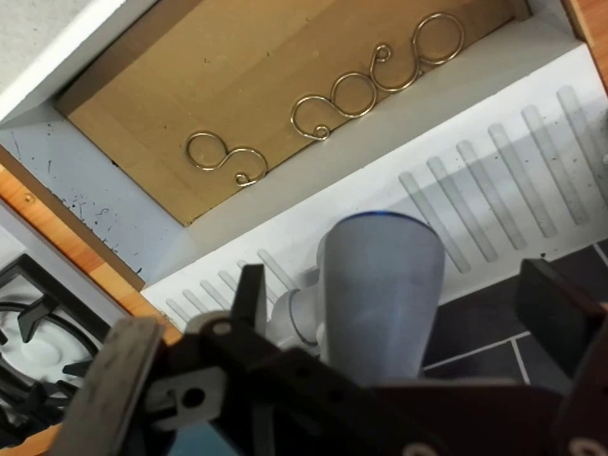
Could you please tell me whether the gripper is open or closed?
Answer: It is open.
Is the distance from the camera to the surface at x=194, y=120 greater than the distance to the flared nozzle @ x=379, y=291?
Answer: yep
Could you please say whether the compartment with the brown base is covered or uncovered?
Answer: The compartment is uncovered, so its brown base can be seen.
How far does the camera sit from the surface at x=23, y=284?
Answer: Approximately 34.4 cm.
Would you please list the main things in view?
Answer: In view are curled metal wire pieces, a white-sided compartment with a brown base, a grey flared object, a white slotted panel, dark tiles, part of a stove and the dark gripper.
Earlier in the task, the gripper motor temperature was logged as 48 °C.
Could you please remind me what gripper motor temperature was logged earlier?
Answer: 48 °C
